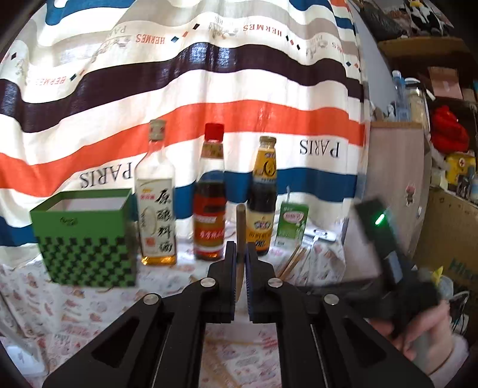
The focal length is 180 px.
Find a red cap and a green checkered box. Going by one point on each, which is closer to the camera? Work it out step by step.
Red cap: pixel (214, 132), depth ~ 29.7 cm
Green checkered box: pixel (85, 236), depth ~ 18.4 cm
Depths: 18.4 < 29.7
Answer: green checkered box
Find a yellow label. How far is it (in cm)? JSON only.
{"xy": [260, 227], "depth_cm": 35.4}
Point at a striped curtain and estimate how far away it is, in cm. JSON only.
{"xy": [209, 89], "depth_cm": 30.0}
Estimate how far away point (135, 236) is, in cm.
28.1
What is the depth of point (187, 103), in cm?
27.6
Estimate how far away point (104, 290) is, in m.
0.23
